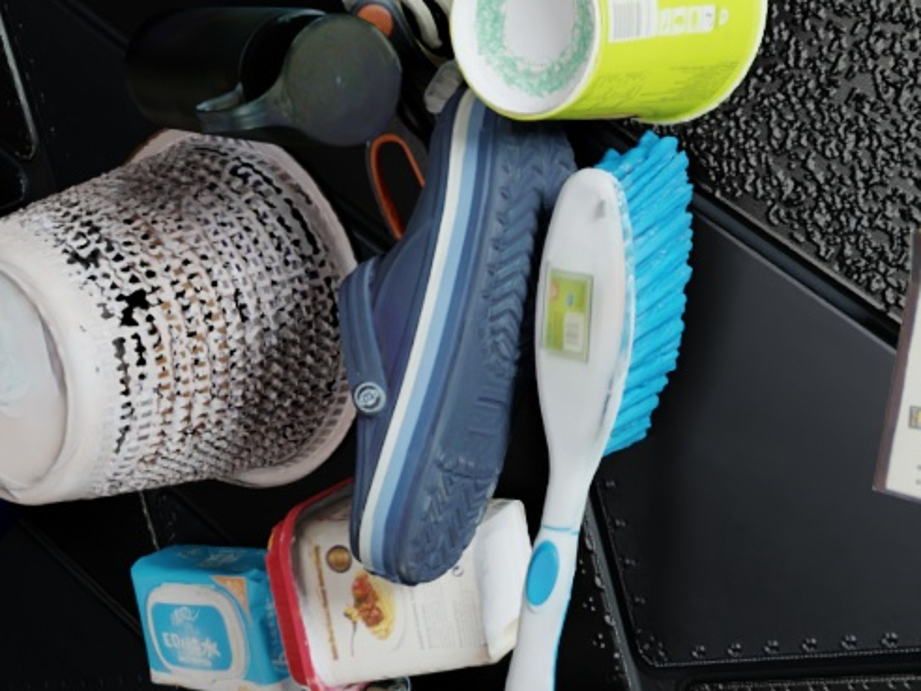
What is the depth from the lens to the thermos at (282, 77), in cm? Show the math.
Edges: (126, 58), (401, 86)
Physical span across the line of sight ≈ 14.1 cm
Span in the image = sqrt((401 - 126)^2 + (86 - 58)^2) = 276 px
Focal length ≈ 1720 px
Distance from the camera = focal length * physical span / span in the image = 1720 * 14.1 / 276 = 87.9 cm
